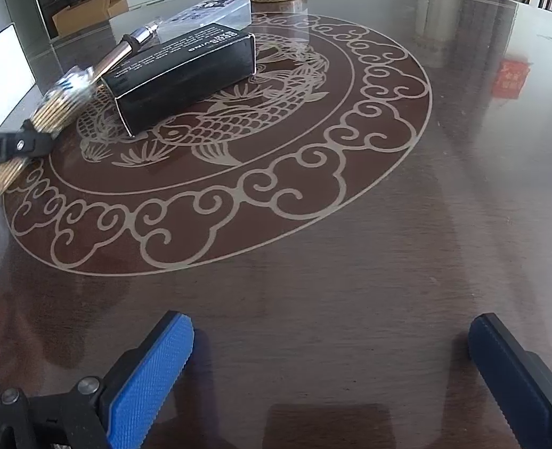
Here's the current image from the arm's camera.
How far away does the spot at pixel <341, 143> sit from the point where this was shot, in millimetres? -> 173
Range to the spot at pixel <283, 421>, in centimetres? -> 9.7
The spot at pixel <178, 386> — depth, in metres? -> 0.109
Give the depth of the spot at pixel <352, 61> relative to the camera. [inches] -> 9.1
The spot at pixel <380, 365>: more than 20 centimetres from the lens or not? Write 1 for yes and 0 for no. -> 0
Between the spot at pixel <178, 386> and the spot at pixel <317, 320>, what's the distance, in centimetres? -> 5.9
